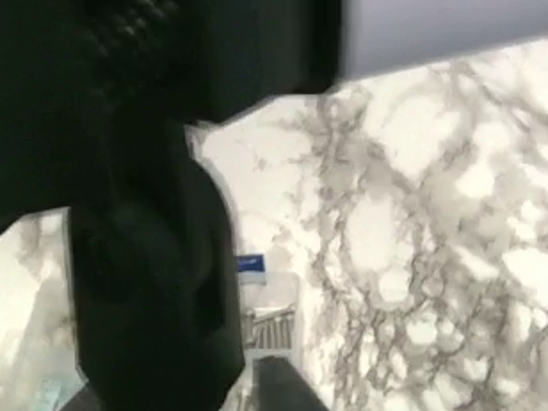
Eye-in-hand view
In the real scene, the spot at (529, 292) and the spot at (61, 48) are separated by 483 millimetres, point to point.
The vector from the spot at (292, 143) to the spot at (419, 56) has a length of 189 millimetres.
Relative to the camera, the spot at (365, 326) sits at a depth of 504 millimetres.
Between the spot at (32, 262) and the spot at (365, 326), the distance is 290 millimetres.
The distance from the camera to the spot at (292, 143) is 650 millimetres.
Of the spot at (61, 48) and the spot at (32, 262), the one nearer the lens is the spot at (61, 48).
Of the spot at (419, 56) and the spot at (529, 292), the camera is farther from the spot at (419, 56).
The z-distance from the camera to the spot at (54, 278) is 572 millimetres.
